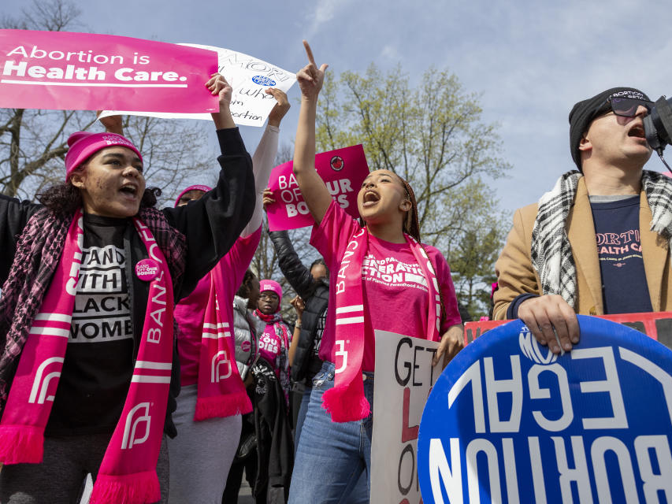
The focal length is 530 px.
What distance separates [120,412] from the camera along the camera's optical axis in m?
1.92

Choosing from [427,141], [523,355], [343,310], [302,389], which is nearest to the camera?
[523,355]

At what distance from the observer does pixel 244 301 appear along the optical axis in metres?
4.67

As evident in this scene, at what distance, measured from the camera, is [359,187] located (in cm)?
343

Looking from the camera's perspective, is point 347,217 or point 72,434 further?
point 347,217

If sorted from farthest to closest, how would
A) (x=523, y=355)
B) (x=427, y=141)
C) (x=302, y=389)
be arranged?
(x=427, y=141) > (x=302, y=389) > (x=523, y=355)

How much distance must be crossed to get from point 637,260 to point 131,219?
193cm

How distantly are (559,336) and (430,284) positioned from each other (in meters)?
1.18

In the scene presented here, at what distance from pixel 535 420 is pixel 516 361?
153 millimetres

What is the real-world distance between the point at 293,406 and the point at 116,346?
313 centimetres

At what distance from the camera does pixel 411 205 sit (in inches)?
115

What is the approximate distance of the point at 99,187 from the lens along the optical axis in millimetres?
2176

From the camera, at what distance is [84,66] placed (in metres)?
2.36

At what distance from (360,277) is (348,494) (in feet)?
3.02

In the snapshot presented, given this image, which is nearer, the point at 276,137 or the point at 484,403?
the point at 484,403

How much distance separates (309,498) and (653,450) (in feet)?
4.51

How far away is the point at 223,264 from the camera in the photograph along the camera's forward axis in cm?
294

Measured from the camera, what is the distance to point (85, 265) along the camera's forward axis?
6.68 ft

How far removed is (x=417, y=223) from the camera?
3007mm

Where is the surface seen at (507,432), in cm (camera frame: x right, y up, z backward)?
(44, -47, -136)

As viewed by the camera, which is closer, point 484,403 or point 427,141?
point 484,403

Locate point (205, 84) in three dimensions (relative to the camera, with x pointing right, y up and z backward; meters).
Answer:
(-0.59, 0.76, -2.41)

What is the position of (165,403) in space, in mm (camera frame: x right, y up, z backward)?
(-650, -577, -2031)
